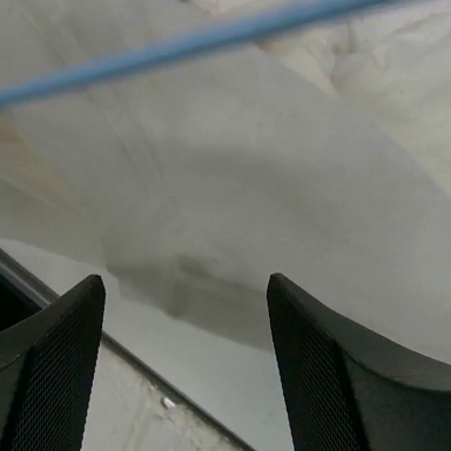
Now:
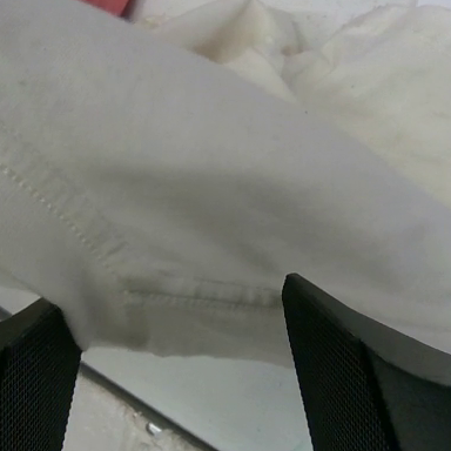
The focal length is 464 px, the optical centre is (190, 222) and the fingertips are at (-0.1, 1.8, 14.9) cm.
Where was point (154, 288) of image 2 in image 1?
[202, 269]
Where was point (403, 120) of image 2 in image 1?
[448, 130]
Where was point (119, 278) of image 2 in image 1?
[175, 254]
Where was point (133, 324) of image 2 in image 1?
[176, 298]
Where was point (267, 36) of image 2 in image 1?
[320, 34]
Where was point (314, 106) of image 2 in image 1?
[360, 107]
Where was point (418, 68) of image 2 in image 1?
out of view
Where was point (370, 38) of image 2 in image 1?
[424, 45]
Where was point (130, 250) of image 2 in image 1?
[190, 229]
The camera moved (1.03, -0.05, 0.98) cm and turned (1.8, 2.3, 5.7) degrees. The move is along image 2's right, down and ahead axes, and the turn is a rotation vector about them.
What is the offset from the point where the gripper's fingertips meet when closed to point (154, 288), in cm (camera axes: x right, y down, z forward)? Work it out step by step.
Same point in image 1: (202, 269)
Lens distortion: small
Without the rotation = (202, 269) rotated by (-1.8, -2.3, -5.7) degrees = (189, 283)
Shift in x = 189 - 154 = 35 px
Pixels from centre = 189 - 190 = -1 px
Depth = (focal length × move right - pixels from centre × move ahead) / shift = (464 × 1.03 - (-1) × 0.98) / 35 = (477.92 - (-0.98)) / 35 = 478.9 / 35 = 13.7 cm
Right of the camera = (x - centre x) × depth / focal length = (154 - 190) × 13.7 / 464 = -1.1 cm
Down from the camera = (y - centre y) × depth / focal length = (288 - 222) × 13.7 / 464 = 1.9 cm
Offset = (right, down, depth) - fingertips = (-1.1, 1.9, 13.7) - (-0.1, 1.8, 14.9) = (-1.0, 0.1, -1.2) cm
Would the fingertips close on that exact spot? yes
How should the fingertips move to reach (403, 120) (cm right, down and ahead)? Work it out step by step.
Same point in image 1: (448, 130)
Lens distortion: too large to triangulate
Depth by eye ≈ 22.3 cm
Right of the camera ≈ 10.4 cm
Down from the camera ≈ -4.9 cm
Offset = (right, down, depth) - fingertips = (10.4, -4.9, 22.3) - (-0.1, 1.8, 14.9) = (10.5, -6.7, 7.4) cm
Would the fingertips close on that exact spot? no
